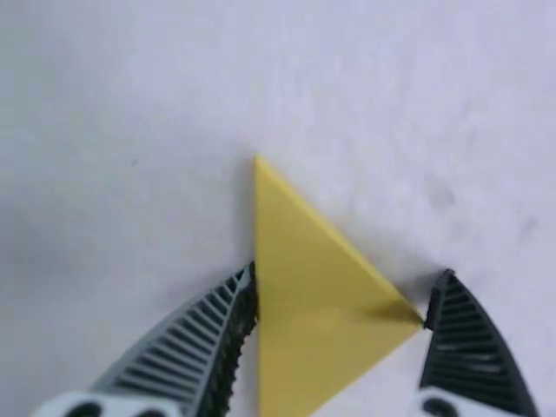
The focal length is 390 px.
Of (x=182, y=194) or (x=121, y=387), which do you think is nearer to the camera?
(x=121, y=387)

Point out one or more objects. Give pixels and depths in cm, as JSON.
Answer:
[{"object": "triangle", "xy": [317, 304], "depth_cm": 11.9}]

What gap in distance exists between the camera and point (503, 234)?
0.370ft

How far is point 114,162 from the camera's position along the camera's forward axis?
4.58 inches

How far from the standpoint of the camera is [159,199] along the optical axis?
0.118 meters

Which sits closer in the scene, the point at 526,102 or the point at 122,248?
the point at 526,102

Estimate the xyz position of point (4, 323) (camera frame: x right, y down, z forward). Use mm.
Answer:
(-95, 40, 136)

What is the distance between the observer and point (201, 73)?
10.7 cm

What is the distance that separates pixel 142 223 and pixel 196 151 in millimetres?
29

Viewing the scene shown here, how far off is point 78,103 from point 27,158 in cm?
2.4

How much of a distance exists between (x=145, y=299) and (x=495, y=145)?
0.114 metres

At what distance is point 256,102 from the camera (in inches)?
4.25

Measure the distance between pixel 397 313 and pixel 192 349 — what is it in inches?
2.39

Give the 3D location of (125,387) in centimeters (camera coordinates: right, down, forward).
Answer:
(-3.1, 3.7, 8.1)

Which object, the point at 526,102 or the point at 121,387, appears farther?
the point at 526,102

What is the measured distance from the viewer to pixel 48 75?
0.362 feet

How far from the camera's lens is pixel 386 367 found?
0.418ft

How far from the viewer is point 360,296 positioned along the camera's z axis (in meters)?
0.116
